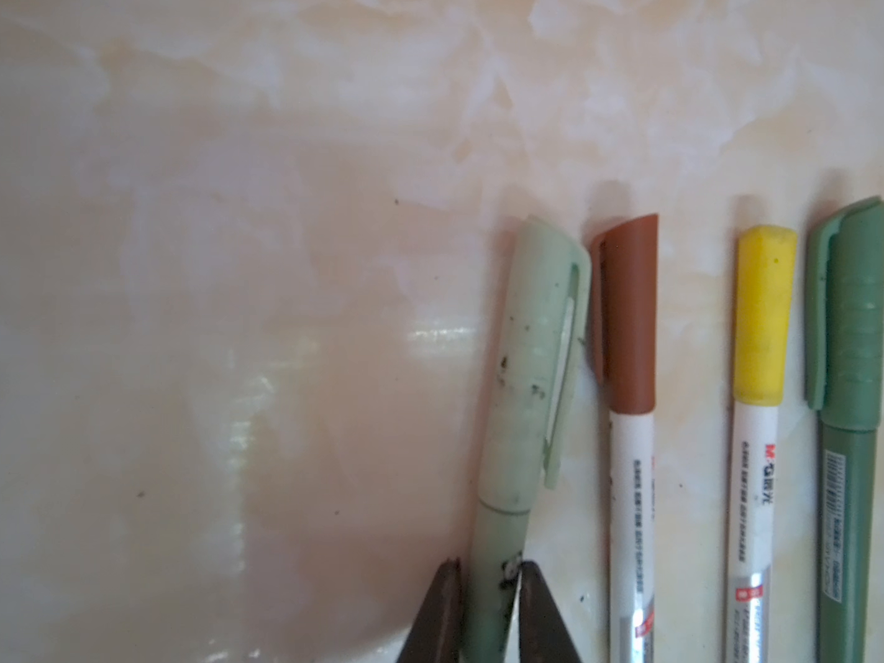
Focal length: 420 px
**Sweeping the gripper from the image's right edge toward its left edge, which object does it meet first, the dark green pen @ (845, 495) or the pale green pen @ (524, 396)?**
The dark green pen.

**If I'm facing the camera, should I look to my left or right of the dark green pen @ (845, 495) to find the brown-capped pen @ (632, 467)?**
Right.

**To slip past the yellow-capped pen @ (752, 467) without contact, should the gripper travel along the right or left part of the frame?**
Left.

**Filling the blank in 'the yellow-capped pen @ (752, 467) is to the ___ of the pale green pen @ (524, 396)', which word makes it true, left or right?**
Right.

